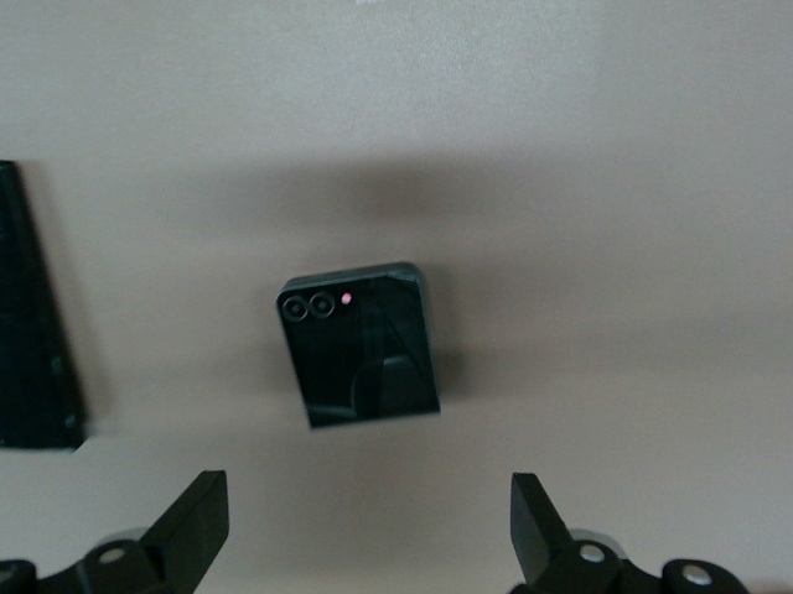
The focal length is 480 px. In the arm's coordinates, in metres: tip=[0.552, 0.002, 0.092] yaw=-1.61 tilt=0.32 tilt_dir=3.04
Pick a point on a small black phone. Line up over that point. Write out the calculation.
Small black phone: at (356, 331)
Where the gripper would land: (381, 370)
Offset right in the image ≈ -0.012 m
Offset up in the image ≈ 0.021 m
Image right, in the arm's axes = (cos(yaw), sin(yaw)) = (cos(-1.61), sin(-1.61)) = (-0.039, -0.999)
Image up, in the arm's axes = (-sin(yaw), cos(yaw)) = (0.999, -0.039)
Move = offset right * image right + offset up * image up = -0.012 * (-0.039, -0.999) + 0.021 * (0.999, -0.039) = (0.021, 0.011) m
Target = tip + move = (0.552, 0.002) + (0.021, 0.011) = (0.573, 0.013) m
Length of the move = sqrt(0.021^2 + 0.011^2) = 0.024 m
Lined up before moving (within 0.02 m)? 0.024 >= 0.02, so no
